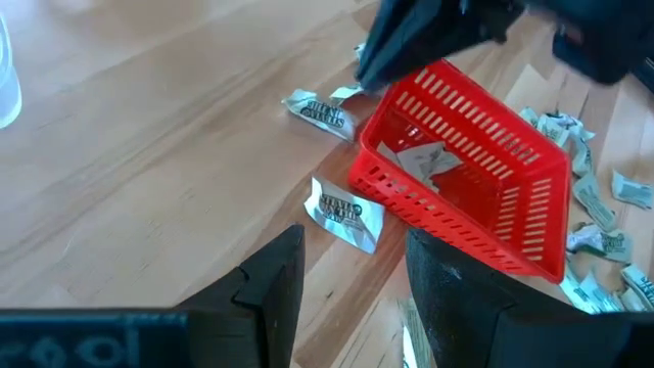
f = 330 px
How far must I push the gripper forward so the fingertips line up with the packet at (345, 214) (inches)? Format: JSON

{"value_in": 4.3}

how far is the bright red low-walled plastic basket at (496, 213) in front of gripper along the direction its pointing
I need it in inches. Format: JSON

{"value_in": 6.1}

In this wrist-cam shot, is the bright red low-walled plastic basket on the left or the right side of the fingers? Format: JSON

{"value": "right"}

